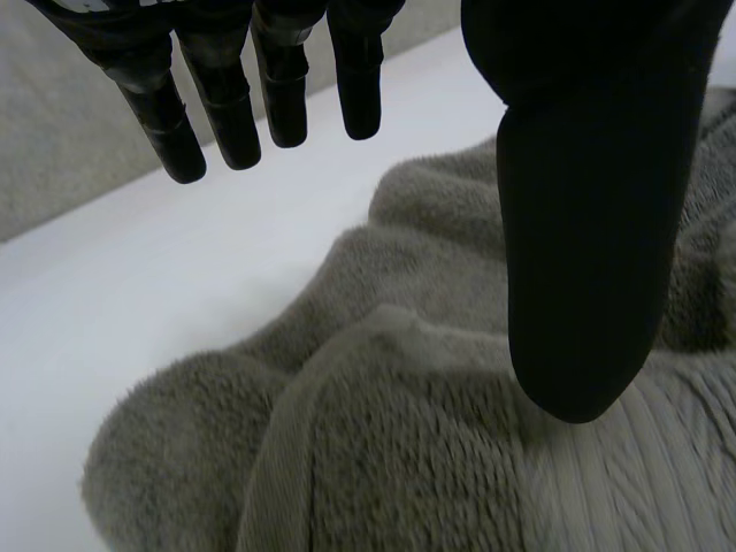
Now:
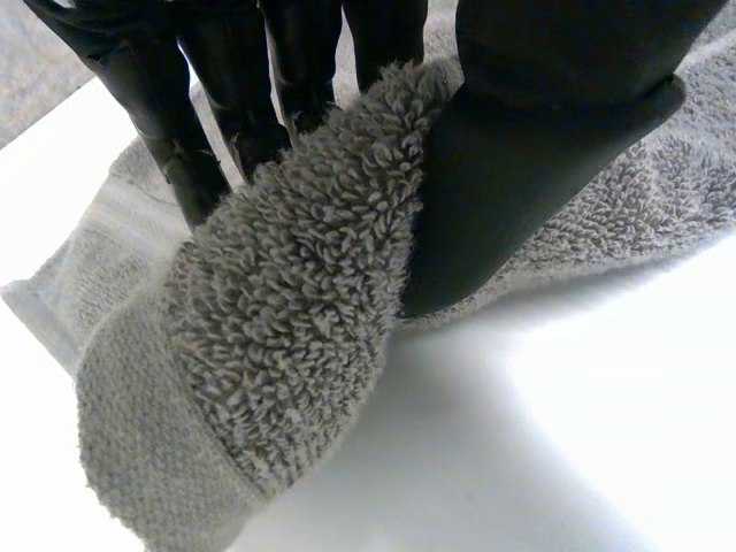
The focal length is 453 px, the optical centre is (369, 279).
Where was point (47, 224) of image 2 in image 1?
out of view
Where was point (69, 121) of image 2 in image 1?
out of view
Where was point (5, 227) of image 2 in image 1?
out of view
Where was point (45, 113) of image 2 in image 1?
out of view
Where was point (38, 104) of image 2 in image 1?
out of view
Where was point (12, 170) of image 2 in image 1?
out of view
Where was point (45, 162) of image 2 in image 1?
out of view
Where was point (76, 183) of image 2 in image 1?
out of view
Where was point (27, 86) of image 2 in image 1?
out of view
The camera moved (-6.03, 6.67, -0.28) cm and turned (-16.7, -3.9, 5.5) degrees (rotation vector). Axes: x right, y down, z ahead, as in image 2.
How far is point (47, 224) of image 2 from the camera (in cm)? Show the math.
Same point in image 1: out of view, so can't triangulate
Depth ≈ 39.9 cm
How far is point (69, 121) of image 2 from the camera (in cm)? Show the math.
Same point in image 1: out of view, so can't triangulate
Depth ≈ 49.1 cm
